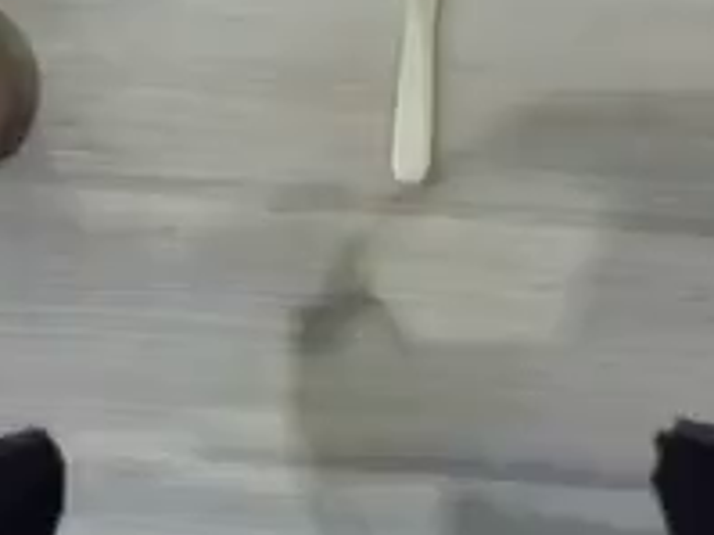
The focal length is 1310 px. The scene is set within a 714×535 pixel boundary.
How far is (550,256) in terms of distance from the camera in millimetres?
443

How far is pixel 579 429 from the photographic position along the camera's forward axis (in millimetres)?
445

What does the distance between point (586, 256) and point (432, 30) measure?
9.1 centimetres

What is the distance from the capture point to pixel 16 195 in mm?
450

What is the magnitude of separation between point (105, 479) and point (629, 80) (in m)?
0.22

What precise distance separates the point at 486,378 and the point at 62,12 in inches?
7.41

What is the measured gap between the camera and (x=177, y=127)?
0.45 metres

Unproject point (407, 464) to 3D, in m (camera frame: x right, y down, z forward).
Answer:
(0.017, 0.068, 0.449)

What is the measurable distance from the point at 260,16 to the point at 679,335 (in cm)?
17.7

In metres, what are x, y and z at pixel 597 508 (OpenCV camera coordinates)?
(0.082, 0.083, 0.447)

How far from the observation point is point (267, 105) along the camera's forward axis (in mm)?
445

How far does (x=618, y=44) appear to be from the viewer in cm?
43.8

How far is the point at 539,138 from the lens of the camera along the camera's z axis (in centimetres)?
44.1

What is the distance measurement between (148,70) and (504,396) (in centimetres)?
16.3

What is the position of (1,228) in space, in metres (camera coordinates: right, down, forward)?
(-0.122, -0.013, 0.451)

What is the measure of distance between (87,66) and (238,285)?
0.09m

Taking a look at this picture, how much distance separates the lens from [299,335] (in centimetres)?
44.8

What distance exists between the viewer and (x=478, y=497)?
44.8 centimetres
